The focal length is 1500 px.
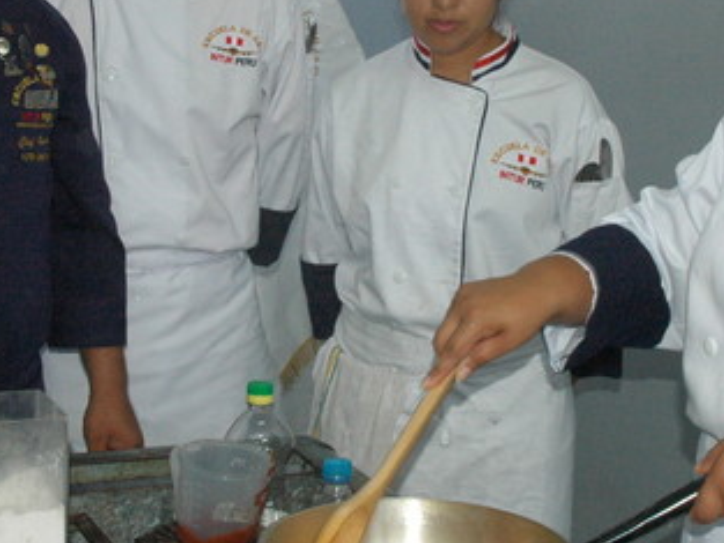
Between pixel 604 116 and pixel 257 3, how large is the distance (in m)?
0.69

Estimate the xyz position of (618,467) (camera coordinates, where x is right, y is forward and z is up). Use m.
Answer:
(0.51, 3.04, -0.39)

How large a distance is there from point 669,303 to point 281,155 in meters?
1.24

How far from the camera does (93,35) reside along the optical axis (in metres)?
2.76

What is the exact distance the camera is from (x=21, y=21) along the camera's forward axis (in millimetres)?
2129

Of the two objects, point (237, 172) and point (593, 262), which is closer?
point (593, 262)

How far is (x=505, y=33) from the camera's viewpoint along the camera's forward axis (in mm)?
2695

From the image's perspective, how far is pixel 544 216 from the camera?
262 centimetres

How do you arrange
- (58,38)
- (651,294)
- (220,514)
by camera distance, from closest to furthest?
1. (220,514)
2. (651,294)
3. (58,38)

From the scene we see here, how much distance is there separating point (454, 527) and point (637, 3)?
1.64m

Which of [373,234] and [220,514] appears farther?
[373,234]

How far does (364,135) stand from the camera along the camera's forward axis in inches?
108

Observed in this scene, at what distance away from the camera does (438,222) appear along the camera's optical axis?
261 cm

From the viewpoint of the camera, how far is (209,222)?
2778 millimetres

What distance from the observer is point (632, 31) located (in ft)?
9.56

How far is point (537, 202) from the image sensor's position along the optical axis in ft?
8.56

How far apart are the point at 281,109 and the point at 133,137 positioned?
0.30 meters

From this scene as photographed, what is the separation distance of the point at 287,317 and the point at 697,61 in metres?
1.27

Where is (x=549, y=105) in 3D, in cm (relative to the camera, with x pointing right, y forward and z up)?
(32, 262, 29)

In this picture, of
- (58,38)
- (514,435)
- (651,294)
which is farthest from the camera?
(514,435)

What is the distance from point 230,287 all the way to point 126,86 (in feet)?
1.40

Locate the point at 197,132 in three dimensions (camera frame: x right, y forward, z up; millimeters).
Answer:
(-304, 2765, 257)

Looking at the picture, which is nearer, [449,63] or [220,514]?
[220,514]
